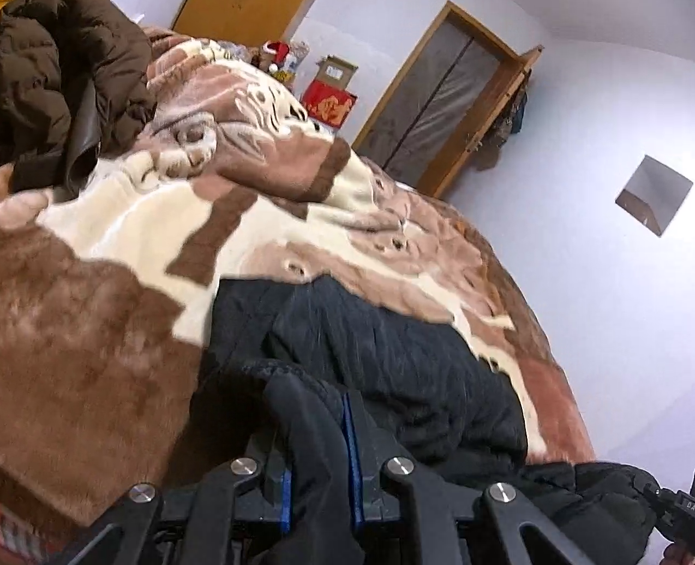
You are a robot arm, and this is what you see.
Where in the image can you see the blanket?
x=52, y=331
